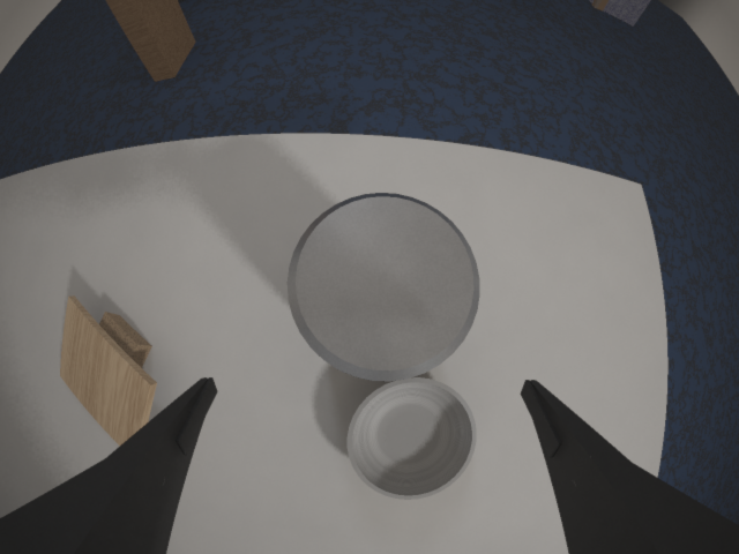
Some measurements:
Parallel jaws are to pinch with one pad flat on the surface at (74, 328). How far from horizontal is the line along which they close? 71 deg.
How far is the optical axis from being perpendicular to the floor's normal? 76 deg.
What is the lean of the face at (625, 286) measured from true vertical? 90 deg.
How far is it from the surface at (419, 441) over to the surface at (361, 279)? 14.3 cm.
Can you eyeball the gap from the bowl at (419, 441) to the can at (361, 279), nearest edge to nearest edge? 0.8 cm.
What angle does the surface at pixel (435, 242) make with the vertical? 90 deg.
